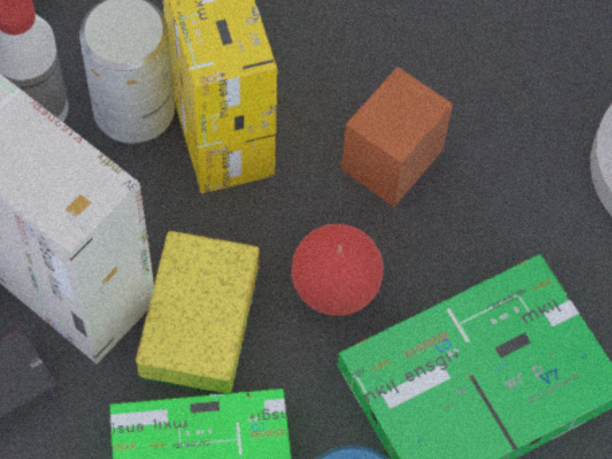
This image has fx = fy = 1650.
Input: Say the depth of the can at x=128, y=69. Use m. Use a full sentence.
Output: The can at x=128, y=69 is at a depth of 1.2 metres.
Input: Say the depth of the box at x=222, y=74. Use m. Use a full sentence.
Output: The box at x=222, y=74 is at a depth of 1.2 metres.
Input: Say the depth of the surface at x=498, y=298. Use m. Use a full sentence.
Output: The surface at x=498, y=298 is at a depth of 1.2 metres.
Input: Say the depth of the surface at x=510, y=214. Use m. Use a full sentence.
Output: The surface at x=510, y=214 is at a depth of 1.3 metres.
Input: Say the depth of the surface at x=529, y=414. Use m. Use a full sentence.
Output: The surface at x=529, y=414 is at a depth of 1.2 metres.
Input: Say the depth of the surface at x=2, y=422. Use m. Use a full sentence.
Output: The surface at x=2, y=422 is at a depth of 1.2 metres.
